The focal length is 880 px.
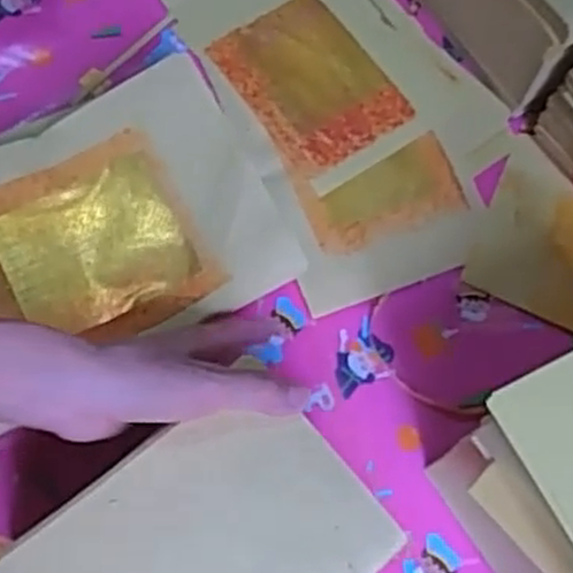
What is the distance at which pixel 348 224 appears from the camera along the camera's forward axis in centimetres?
64.5

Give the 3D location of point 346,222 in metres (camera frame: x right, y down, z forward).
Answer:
(0.044, -0.047, 0.645)

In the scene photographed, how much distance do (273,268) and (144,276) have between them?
78 mm

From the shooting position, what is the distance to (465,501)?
59.2 centimetres

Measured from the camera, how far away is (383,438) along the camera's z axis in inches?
24.16

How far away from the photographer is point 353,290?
63.3 cm

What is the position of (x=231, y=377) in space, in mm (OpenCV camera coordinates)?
(-27, 44, 436)

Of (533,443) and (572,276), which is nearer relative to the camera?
(533,443)

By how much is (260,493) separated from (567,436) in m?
0.156

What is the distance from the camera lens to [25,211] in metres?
0.532

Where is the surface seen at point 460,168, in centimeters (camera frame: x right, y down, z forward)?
(13.3, -9.1, 67.3)

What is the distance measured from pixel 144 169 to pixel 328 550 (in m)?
0.254

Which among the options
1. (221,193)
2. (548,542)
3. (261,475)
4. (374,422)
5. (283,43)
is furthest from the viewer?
(283,43)

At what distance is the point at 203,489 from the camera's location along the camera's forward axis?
43.2 cm

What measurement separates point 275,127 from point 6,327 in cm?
32.2

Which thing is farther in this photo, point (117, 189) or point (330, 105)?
point (330, 105)

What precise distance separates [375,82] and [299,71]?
2.38 inches

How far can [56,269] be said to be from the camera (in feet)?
1.735

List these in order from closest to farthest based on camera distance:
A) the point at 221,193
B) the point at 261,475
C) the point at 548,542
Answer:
the point at 261,475 → the point at 548,542 → the point at 221,193

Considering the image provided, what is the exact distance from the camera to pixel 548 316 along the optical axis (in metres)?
0.646

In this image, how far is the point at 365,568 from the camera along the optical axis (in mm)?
432

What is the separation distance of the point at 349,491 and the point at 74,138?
10.83 inches

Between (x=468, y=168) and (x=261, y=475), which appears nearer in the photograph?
(x=261, y=475)
